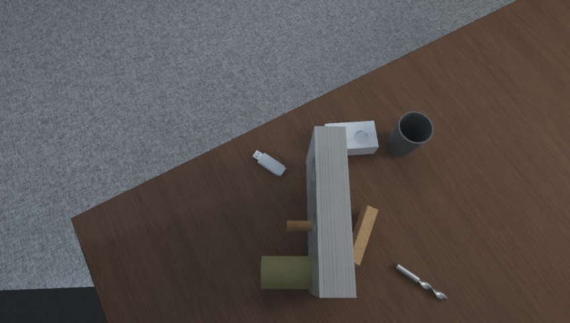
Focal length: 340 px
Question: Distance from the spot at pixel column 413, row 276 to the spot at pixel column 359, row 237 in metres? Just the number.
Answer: 0.10

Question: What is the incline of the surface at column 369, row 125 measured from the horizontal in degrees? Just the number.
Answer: 0

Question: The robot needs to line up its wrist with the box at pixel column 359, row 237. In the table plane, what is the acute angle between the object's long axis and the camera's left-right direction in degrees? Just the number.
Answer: 67

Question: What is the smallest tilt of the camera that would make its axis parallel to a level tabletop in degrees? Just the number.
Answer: 71

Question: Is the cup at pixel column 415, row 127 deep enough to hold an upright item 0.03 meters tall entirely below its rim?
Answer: Yes.

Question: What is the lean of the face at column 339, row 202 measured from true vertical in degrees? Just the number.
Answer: 90

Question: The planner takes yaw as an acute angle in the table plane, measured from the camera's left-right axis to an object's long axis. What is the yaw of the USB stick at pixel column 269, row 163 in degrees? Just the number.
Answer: 34

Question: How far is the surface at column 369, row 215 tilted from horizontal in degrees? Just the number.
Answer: 1

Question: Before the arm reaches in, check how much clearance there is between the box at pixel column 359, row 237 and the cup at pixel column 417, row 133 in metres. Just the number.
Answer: 0.10

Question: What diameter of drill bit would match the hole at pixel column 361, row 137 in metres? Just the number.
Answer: 0.02

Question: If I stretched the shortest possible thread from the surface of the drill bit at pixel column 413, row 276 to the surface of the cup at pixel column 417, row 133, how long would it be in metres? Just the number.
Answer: 0.16

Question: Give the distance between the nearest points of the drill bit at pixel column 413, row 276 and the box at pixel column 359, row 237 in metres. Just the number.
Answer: 0.05

